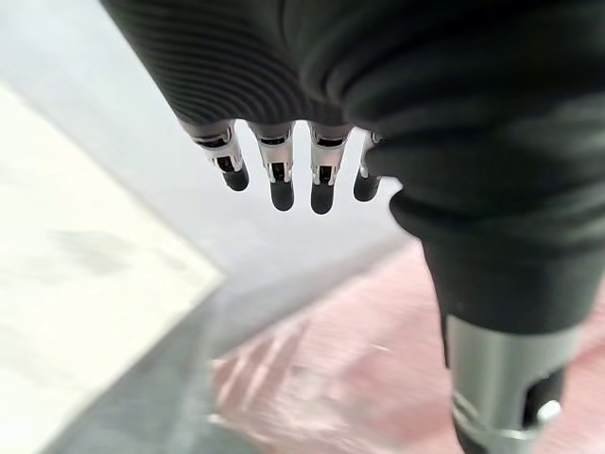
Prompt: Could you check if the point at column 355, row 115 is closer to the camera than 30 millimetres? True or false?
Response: False

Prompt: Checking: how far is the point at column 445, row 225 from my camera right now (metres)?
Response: Around 0.063 metres

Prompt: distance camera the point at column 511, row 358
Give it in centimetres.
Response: Around 7.1 centimetres

